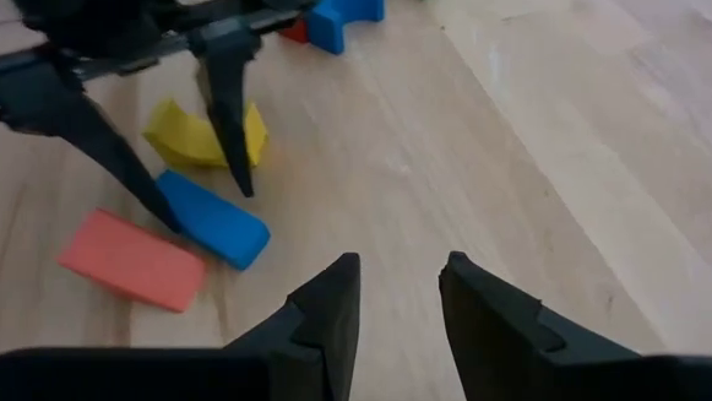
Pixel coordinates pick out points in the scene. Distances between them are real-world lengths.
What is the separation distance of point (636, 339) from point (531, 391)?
0.503 ft

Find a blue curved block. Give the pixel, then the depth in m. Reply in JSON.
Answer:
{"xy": [344, 10], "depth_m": 0.308}

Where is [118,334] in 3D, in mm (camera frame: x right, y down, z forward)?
(-116, 65, 197)

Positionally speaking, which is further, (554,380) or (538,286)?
(538,286)

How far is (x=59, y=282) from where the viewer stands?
0.22 metres

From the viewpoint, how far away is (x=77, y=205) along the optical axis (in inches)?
9.59

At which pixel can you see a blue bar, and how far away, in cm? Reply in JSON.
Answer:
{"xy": [213, 221], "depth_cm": 21.1}

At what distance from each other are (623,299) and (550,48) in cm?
18.7

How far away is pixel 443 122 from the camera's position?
0.832ft

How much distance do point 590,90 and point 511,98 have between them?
53 mm

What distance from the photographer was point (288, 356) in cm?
4.0

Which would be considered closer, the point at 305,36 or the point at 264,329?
the point at 264,329

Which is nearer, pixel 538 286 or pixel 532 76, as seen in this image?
pixel 538 286

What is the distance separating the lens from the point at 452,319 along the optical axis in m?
0.09

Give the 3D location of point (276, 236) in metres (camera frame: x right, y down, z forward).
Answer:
(-0.043, 0.019, 0.219)

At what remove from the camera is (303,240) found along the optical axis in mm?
216

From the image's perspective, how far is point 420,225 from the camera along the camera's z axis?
21.4 centimetres

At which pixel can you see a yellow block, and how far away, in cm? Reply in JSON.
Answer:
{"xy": [194, 135], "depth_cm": 24.9}

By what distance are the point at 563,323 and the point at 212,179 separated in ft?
0.72

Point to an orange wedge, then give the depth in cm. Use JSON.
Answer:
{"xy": [134, 260], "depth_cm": 19.1}

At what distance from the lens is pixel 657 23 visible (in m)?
0.29
